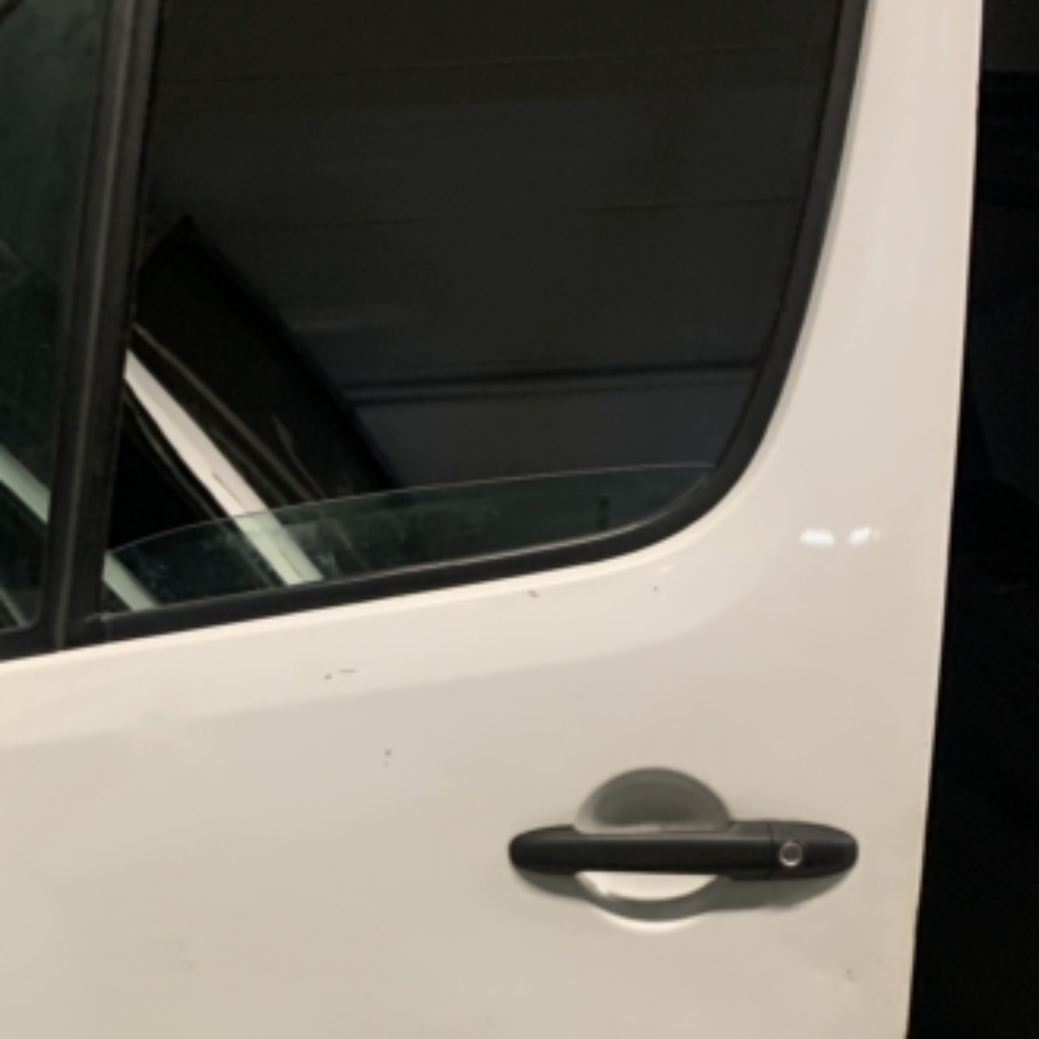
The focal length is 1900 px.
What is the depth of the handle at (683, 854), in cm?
131.6
